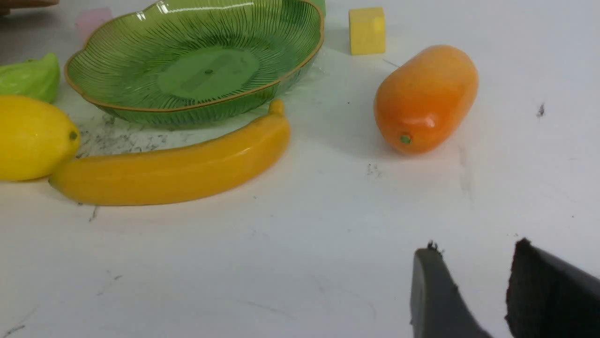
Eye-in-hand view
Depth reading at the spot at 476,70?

33.5 cm

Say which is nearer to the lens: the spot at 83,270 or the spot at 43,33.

The spot at 83,270

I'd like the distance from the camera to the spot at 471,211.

27.9 cm

